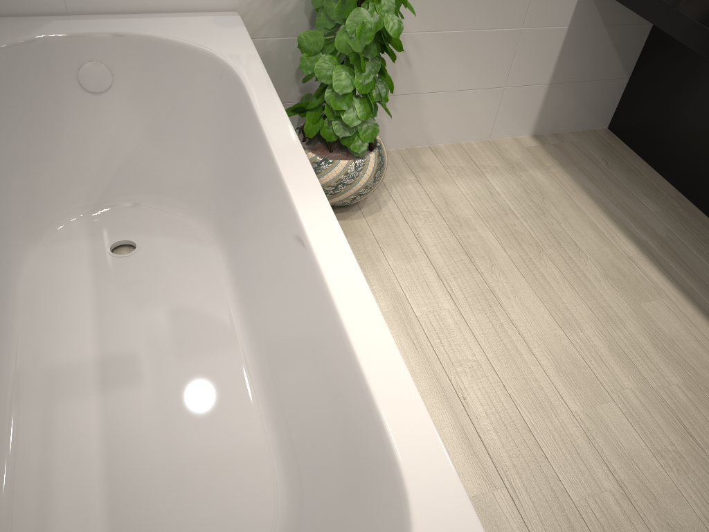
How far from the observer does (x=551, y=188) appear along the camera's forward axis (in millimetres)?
2765

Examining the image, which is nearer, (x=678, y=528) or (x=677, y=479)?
(x=678, y=528)

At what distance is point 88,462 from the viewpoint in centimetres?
156

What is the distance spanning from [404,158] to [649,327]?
1250 millimetres

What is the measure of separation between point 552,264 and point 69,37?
73.7 inches

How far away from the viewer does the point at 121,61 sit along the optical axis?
6.62 feet

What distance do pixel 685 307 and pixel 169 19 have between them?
2.12m

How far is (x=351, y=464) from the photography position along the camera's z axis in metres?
1.15

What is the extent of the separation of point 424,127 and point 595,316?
1153 millimetres

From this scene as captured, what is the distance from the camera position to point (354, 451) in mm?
1136

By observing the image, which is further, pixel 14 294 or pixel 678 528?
pixel 14 294

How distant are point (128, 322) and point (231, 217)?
0.47 metres

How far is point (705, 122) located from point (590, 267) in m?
0.91

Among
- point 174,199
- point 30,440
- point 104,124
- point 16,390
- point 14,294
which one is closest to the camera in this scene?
point 30,440

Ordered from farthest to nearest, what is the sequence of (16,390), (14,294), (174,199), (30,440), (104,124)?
(174,199) > (104,124) > (14,294) > (16,390) > (30,440)

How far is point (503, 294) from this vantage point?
87.8 inches

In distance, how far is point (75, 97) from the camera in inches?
80.1

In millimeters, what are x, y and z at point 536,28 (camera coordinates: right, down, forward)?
(789, -945, 2663)

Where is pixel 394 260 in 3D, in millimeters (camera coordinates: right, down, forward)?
(149, 56, 2301)

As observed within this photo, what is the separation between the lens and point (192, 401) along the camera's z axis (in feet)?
5.64

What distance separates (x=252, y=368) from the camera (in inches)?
71.5

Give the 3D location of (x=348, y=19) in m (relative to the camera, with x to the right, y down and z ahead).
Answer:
(-0.02, -0.73, 1.97)

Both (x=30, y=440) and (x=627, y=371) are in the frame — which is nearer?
(x=30, y=440)
